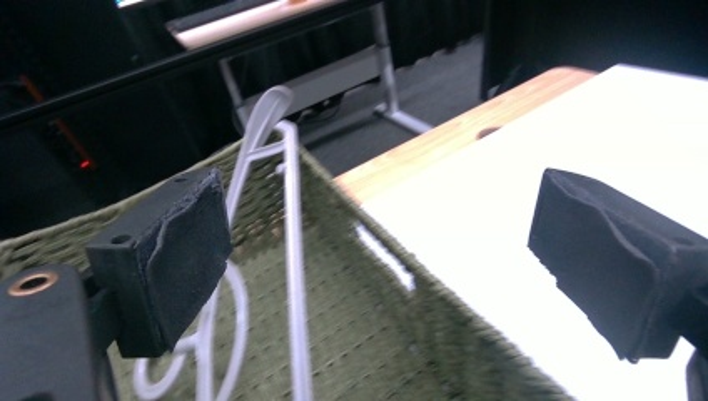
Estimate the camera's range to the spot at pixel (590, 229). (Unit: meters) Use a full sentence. The spot at pixel (590, 229) has a depth from the camera of 0.076 m.
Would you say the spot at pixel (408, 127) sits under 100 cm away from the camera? No
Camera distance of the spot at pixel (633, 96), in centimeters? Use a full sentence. From where the picture was taken, the spot at pixel (633, 96) is about 50.5 cm away.
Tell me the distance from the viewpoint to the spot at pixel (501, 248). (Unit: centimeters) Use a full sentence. From where the picture was taken, the spot at pixel (501, 248) is about 34.5 cm away.
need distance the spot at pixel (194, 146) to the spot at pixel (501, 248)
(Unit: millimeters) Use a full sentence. Between the spot at pixel (194, 146) and the spot at pixel (501, 248), the distance is 1499 mm.
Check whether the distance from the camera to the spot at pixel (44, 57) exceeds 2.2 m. No
